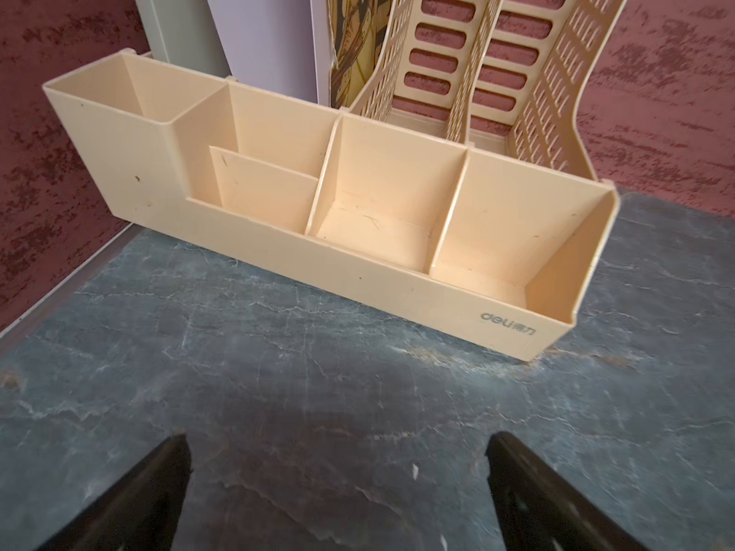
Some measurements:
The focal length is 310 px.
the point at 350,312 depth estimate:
8.6 inches.
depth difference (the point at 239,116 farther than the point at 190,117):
1.4 inches.
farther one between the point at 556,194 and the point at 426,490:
The point at 556,194.
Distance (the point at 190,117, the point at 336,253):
4.5 inches.
